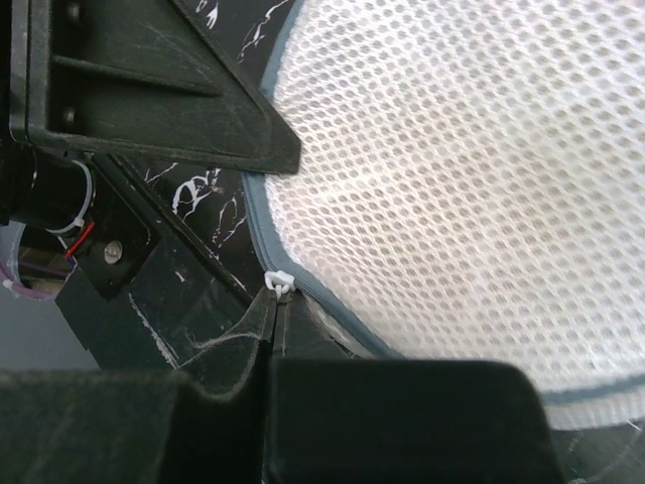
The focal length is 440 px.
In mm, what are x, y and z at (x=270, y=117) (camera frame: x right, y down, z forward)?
(-18, -42, 147)

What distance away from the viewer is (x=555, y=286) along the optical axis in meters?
0.111

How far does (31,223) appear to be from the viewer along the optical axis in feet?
1.092

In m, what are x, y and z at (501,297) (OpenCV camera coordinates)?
(0.046, 0.015, 0.115)

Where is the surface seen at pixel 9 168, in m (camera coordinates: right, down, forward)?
(-0.214, -0.050, 0.287)

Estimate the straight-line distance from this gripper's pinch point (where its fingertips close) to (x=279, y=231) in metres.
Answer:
0.024

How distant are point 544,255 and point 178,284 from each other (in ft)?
0.872

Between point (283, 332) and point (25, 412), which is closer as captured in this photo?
point (25, 412)

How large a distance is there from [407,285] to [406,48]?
7.1 cm

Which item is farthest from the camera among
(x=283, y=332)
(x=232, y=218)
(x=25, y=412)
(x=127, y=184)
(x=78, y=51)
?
(x=127, y=184)

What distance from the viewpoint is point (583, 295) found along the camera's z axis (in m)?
0.109

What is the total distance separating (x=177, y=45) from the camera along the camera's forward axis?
0.136 m

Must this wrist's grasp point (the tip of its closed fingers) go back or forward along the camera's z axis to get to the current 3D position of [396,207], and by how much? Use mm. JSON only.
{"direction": "back", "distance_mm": 19}

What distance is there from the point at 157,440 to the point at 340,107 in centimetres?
12.8

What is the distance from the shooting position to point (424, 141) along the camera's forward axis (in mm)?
129

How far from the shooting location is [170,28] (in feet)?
0.441

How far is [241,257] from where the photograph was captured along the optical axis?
0.984 ft

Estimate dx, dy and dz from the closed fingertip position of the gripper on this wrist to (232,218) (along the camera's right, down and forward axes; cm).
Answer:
(-5.0, -3.6, 16.2)

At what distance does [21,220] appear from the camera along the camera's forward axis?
32.4 cm

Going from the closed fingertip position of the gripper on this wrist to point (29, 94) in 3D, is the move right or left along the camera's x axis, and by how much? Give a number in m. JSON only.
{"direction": "left", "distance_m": 0.066}

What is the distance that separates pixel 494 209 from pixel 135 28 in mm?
118

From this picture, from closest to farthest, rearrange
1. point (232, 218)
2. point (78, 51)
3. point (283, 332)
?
point (283, 332) < point (78, 51) < point (232, 218)

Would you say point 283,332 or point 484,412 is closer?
point 484,412

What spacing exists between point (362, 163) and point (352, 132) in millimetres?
11

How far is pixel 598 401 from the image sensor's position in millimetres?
108

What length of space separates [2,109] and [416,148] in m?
0.117

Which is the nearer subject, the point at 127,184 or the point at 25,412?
the point at 25,412
